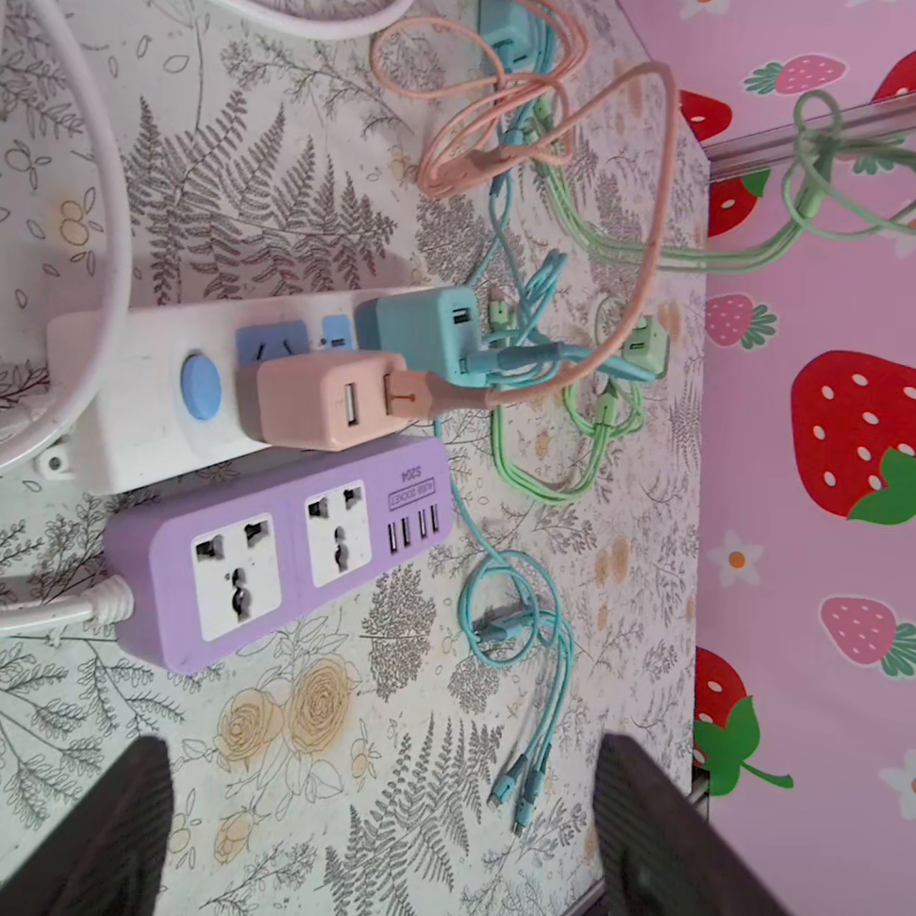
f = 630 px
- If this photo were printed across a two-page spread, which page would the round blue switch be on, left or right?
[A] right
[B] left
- B
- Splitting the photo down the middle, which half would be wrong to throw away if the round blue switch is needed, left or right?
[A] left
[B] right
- A
